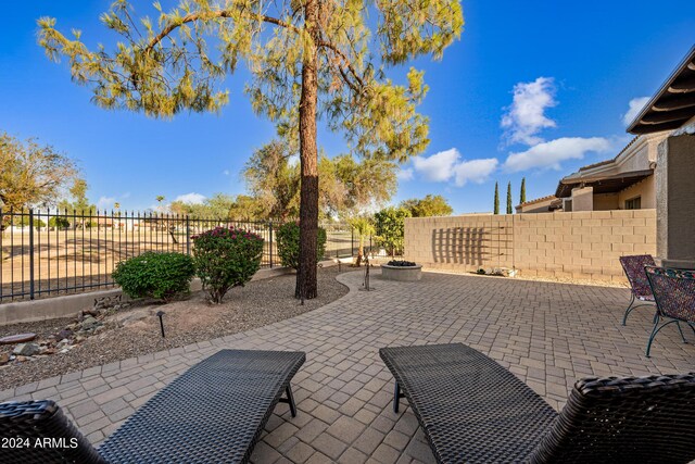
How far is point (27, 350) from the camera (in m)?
3.650
